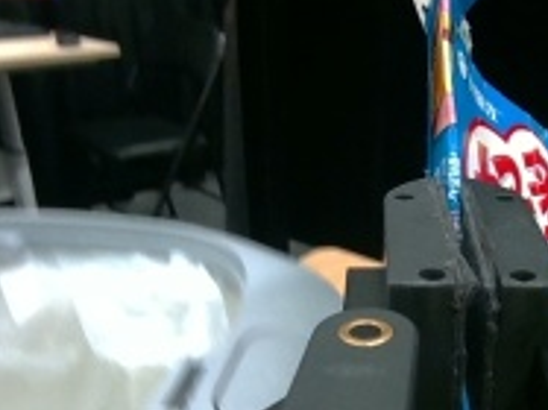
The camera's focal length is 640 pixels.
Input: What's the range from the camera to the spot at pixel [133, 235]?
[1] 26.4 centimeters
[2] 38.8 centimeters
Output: 1
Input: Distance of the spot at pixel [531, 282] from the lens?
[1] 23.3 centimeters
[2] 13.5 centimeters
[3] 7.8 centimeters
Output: 3
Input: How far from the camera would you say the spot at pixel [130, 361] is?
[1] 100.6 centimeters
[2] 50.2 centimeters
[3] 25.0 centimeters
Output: 3
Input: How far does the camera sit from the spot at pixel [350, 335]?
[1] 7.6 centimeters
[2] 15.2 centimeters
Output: 1
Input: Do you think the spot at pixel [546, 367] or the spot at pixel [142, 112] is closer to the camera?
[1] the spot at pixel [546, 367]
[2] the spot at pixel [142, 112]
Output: 1
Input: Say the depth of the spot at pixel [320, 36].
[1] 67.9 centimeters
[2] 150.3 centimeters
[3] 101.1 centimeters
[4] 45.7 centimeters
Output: 2
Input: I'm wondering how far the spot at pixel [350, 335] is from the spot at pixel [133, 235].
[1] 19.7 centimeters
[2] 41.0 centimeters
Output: 1
